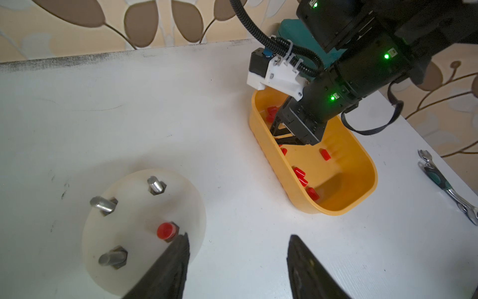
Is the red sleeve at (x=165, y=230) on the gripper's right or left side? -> left
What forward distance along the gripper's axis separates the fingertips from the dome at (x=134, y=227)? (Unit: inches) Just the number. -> 1.3
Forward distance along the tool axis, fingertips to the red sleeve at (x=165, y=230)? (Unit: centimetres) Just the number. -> 2.5
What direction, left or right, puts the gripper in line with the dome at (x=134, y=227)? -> left
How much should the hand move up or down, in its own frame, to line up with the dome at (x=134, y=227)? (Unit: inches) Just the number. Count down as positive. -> 1.1
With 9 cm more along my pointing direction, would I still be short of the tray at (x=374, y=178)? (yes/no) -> Yes.
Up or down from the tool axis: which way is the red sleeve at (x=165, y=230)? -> down
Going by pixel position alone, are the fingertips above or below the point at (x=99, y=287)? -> Above.
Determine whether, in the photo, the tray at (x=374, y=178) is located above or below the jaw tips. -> Above.
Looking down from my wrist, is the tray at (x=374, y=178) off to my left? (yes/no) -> No.
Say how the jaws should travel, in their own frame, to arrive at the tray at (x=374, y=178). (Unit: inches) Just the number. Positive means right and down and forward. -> 9.1, 3.2, 6.6
